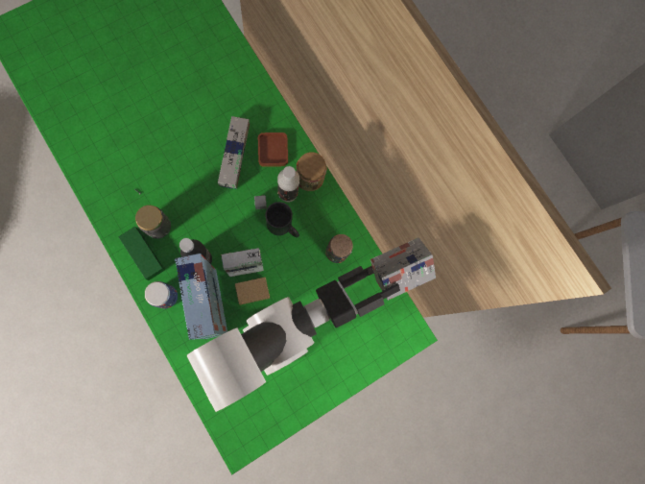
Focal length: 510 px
Please estimate how far the bottle at <288, 184> lies from the jar at <311, 171>.
My estimate is 9 centimetres.
distance camera the box at <242, 262>
Maybe 123 centimetres.
Estimate how far from the lens the jar at <311, 171> is.
Around 135 centimetres.
camera to the bottle at <288, 184> distance pls
Around 130 centimetres.
Distance from the box at <242, 262> to the surface at <161, 362>?
About 101 centimetres.
Depth of the surface at <318, 127> minus depth of the surface at <419, 241>?
Looks like 87 centimetres.
Camera-wise, the surface at <161, 362> or the surface at <207, 254>, which is closer?
It looks like the surface at <207, 254> is nearer.
distance from the surface at <207, 254> to the surface at <419, 241>?
Looks like 54 centimetres.
